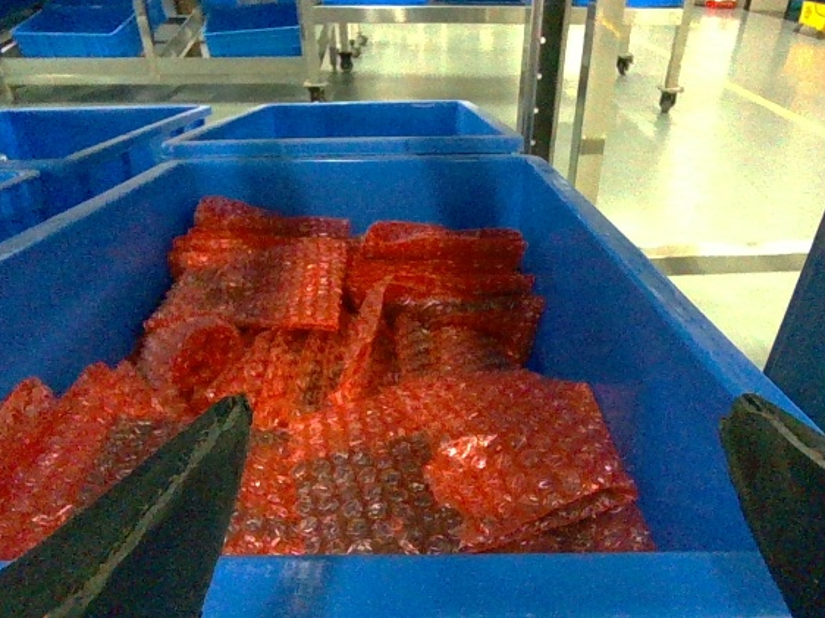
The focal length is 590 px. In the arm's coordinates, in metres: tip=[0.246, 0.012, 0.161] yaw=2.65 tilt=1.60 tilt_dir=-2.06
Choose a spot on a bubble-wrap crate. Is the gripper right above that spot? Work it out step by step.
Bubble-wrap crate: pixel (637, 309)
Going straight down, the gripper lands at: (469, 586)
Gap right in the picture ≈ 0.085 m
Gap up in the picture ≈ 0.153 m
Picture right, in the arm's axes = (cos(yaw), sin(yaw)) = (cos(2.65), sin(2.65)) = (-0.882, 0.472)
Picture up, in the arm's axes = (-sin(yaw), cos(yaw)) = (-0.472, -0.882)
Move = gap right × picture right + gap up × picture up = 0.085 × (-0.882, 0.472) + 0.153 × (-0.472, -0.882) = (-0.147, -0.095) m
New position = tip + move = (0.246, 0.012) + (-0.147, -0.095) = (0.099, -0.083) m
Distance to move = √((-0.147)² + (-0.095)²) = 0.175 m
Lined up (within 0.02 m)? 0.175 ≥ 0.02, so no
